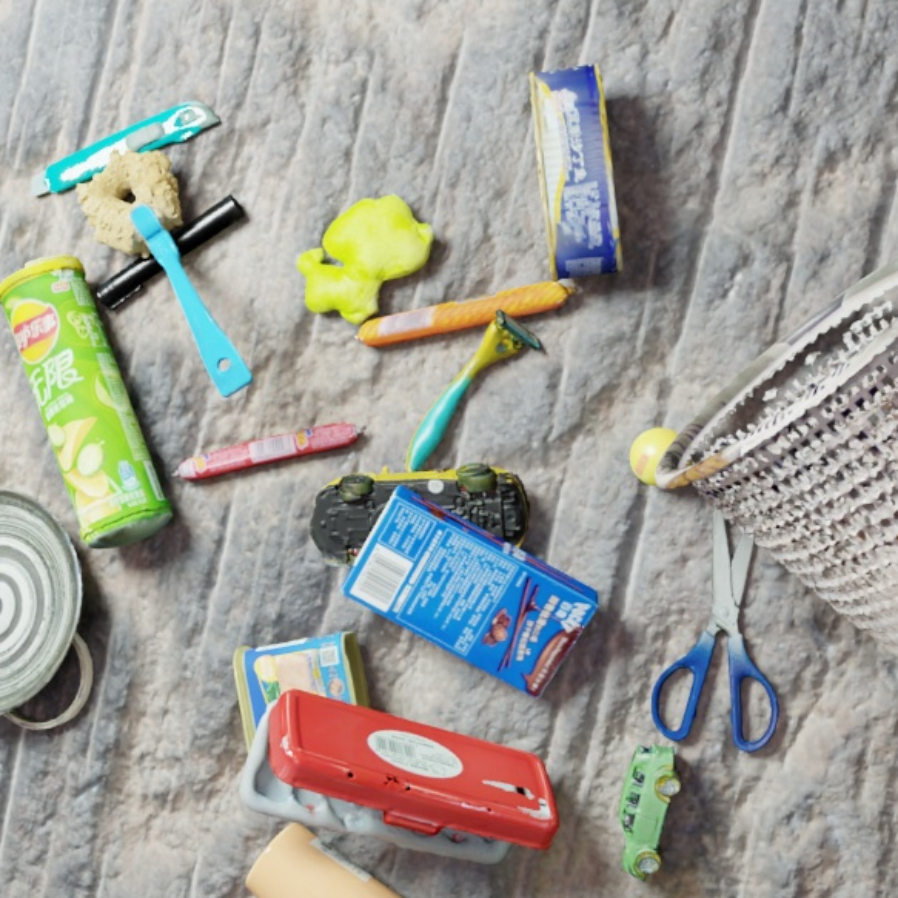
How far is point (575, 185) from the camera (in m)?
0.953
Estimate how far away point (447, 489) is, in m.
0.982
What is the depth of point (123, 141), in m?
1.105
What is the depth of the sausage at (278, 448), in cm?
105.6
